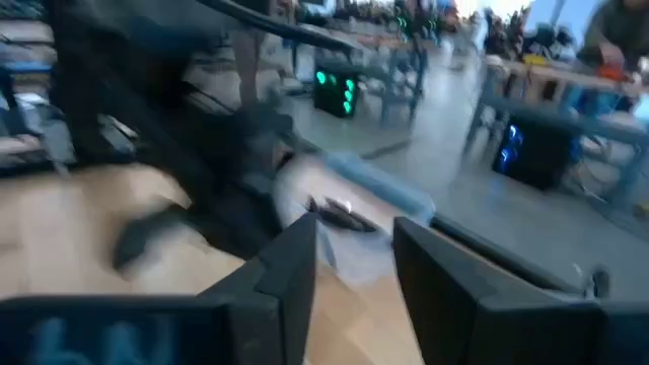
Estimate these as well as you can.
farther from lens, the surface at (242,88) or the surface at (297,248): the surface at (242,88)
farther from lens, the surface at (415,37) or the surface at (184,26): the surface at (415,37)
farther from lens, the surface at (372,99) or the surface at (613,316): the surface at (372,99)
distance from camera to the surface at (560,89): 2728 mm
measured distance the surface at (560,89) to the surface at (613,316): 3417 mm
line length the surface at (242,88) to the surface at (415,37): 3828 mm
